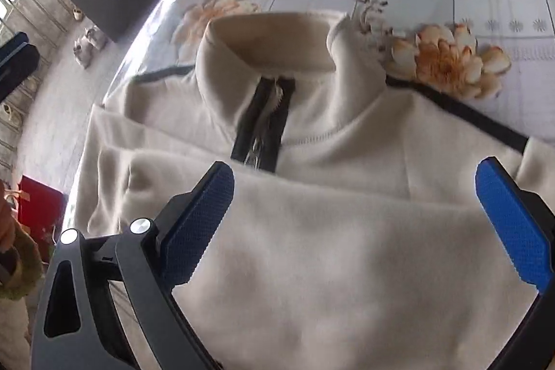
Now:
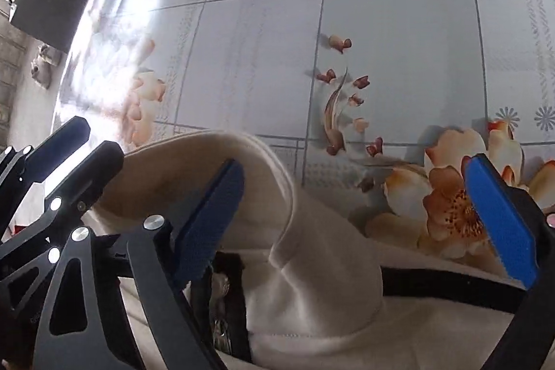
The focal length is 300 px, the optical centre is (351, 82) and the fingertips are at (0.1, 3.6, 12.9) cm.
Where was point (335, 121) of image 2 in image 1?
[366, 19]
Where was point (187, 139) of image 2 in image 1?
[276, 14]
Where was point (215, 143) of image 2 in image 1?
[295, 17]
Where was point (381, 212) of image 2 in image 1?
[388, 61]
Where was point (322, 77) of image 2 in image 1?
[361, 1]
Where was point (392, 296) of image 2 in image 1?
[391, 86]
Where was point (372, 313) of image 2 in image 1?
[378, 94]
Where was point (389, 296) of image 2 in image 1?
[389, 85]
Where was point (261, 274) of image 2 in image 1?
[306, 92]
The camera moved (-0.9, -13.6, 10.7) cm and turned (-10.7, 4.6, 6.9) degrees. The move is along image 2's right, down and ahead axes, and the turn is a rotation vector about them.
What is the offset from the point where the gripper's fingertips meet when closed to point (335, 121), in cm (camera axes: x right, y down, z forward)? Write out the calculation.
Match in image 1: (366, 19)
Lens distortion: small
With the camera's turn undone = (366, 19) rotated by (10.7, -4.6, -6.9) degrees = (330, -43)
Shift in y = -43 - 121 = -164 px
Pixels from centre = -43 - 82 = -125 px
Depth = (focal length * move down - pixels from centre * move ahead) / shift = (300 * (-13.6) - (-125) * 10.7) / (-164) = (-4080 - (-1337.5)) / (-164) = -2742.5 / (-164) = 16.7 cm
Right of the camera = (x - centre x) * depth / focal length = (335 - 351) * 16.7 / 300 = -0.9 cm
Down from the camera = (y - centre y) * depth / focal length = (121 - 82) * 16.7 / 300 = 2.2 cm
From the fingertips = (right, down, depth) - fingertips = (-0.9, 2.2, 16.7) - (0.1, 3.6, 12.9) = (-1.0, -1.4, 3.8) cm
Between the fingers? no
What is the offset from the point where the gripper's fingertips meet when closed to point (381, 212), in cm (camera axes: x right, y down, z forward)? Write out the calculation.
Match in image 1: (388, 61)
Lens distortion: small
With the camera's turn undone = (388, 61) rotated by (10.7, -4.6, -6.9) degrees = (358, 1)
Shift in y = 1 - 212 = -211 px
Pixels from centre = 1 - 82 = -81 px
Depth = (focal length * move down - pixels from centre * move ahead) / shift = (300 * (-13.6) - (-81) * 10.7) / (-211) = (-4080 - (-866.7)) / (-211) = -3213.3 / (-211) = 15.2 cm
Right of the camera ~ 1.6 cm
Down from the camera ~ 7.1 cm
From the fingertips = (right, down, depth) - fingertips = (1.6, 7.1, 15.2) - (0.1, 3.6, 12.9) = (1.5, 3.5, 2.3) cm
Between the fingers? no
